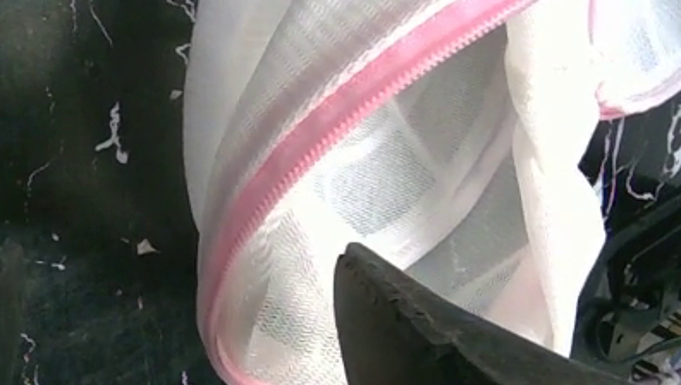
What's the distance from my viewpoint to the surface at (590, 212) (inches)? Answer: roughly 9.3 in
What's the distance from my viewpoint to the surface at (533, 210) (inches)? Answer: roughly 8.9 in
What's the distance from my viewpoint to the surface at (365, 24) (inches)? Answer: roughly 4.7 in
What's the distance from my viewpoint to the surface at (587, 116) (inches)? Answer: roughly 9.0 in
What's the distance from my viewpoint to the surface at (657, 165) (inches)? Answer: roughly 16.7 in
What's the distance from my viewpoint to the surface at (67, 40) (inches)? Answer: roughly 6.3 in
